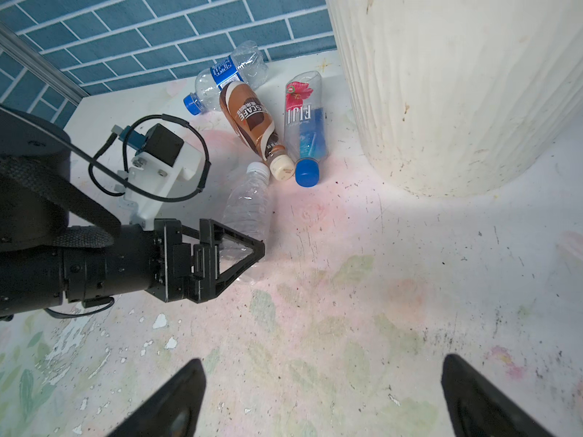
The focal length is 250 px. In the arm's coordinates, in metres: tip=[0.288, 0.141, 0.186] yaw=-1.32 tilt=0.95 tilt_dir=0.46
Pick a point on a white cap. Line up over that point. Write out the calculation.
White cap: pixel (258, 170)
Where the gripper would land: (368, 362)
Offset right in the picture: about -0.128 m
Offset up in the picture: about 0.226 m
Picture right, in the arm's axes = (cos(yaw), sin(yaw)) = (cos(-1.32), sin(-1.32)) = (0.248, -0.969)
Picture up, in the arm's axes = (-sin(yaw), cos(yaw)) = (0.969, 0.248)
Move = offset right * picture right + offset up * picture up = -0.128 * (0.248, -0.969) + 0.226 * (0.969, 0.248) = (0.187, 0.180) m
Target = tip + move = (0.288, 0.141) + (0.187, 0.180) = (0.475, 0.321) m
Length of the move = sqrt(0.187^2 + 0.180^2) = 0.260 m
Lined up before moving (within 0.02 m)? 0.260 >= 0.02, so no
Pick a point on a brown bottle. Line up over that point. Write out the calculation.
Brown bottle: pixel (253, 121)
Where the gripper would land: (368, 362)
Offset right in the picture: about -0.126 m
Offset up in the picture: about 0.279 m
Picture right, in the arm's axes = (cos(yaw), sin(yaw)) = (cos(-1.32), sin(-1.32)) = (0.248, -0.969)
Picture up, in the arm's axes = (-sin(yaw), cos(yaw)) = (0.969, 0.248)
Move = offset right * picture right + offset up * picture up = -0.126 * (0.248, -0.969) + 0.279 * (0.969, 0.248) = (0.239, 0.191) m
Target = tip + move = (0.288, 0.141) + (0.239, 0.191) = (0.527, 0.332) m
Length of the move = sqrt(0.239^2 + 0.191^2) = 0.306 m
Lined up before moving (within 0.02 m)? 0.306 >= 0.02, so no
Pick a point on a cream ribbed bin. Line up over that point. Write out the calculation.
Cream ribbed bin: pixel (457, 95)
Where the gripper would land: (368, 362)
Offset right in the picture: about 0.092 m
Offset up in the picture: about 0.159 m
Picture right, in the arm's axes = (cos(yaw), sin(yaw)) = (cos(-1.32), sin(-1.32)) = (0.248, -0.969)
Picture up, in the arm's axes = (-sin(yaw), cos(yaw)) = (0.969, 0.248)
Move = offset right * picture right + offset up * picture up = 0.092 * (0.248, -0.969) + 0.159 * (0.969, 0.248) = (0.177, -0.050) m
Target = tip + move = (0.288, 0.141) + (0.177, -0.050) = (0.465, 0.091) m
Length of the move = sqrt(0.177^2 + (-0.050)^2) = 0.184 m
Lined up before moving (within 0.02 m)? 0.184 >= 0.02, so no
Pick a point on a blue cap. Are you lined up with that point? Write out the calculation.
Blue cap: pixel (307, 174)
Where the gripper would land: (368, 362)
Offset right in the picture: about -0.051 m
Offset up in the picture: about 0.193 m
Picture right, in the arm's axes = (cos(yaw), sin(yaw)) = (cos(-1.32), sin(-1.32)) = (0.248, -0.969)
Picture up, in the arm's axes = (-sin(yaw), cos(yaw)) = (0.969, 0.248)
Move = offset right * picture right + offset up * picture up = -0.051 * (0.248, -0.969) + 0.193 * (0.969, 0.248) = (0.174, 0.097) m
Target = tip + move = (0.288, 0.141) + (0.174, 0.097) = (0.462, 0.238) m
Length of the move = sqrt(0.174^2 + 0.097^2) = 0.199 m
Lined up (within 0.02 m)? 0.199 >= 0.02, so no
